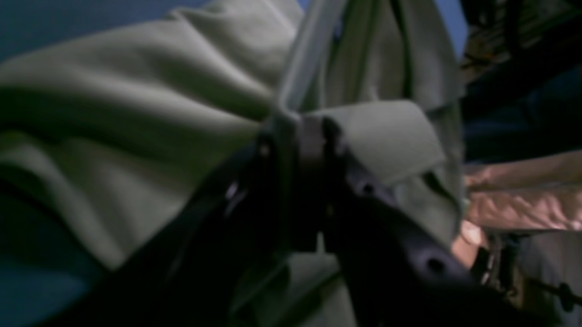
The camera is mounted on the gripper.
the point at <568, 178>/the point at <17, 22> farther from lens: point at <568, 178>
Euclidean the point at <17, 22>–the point at <105, 123> (feet): 0.2
the point at <576, 259> z distance from camera (feet): 8.5
estimated depth of the point at <95, 274> (feet): 0.4
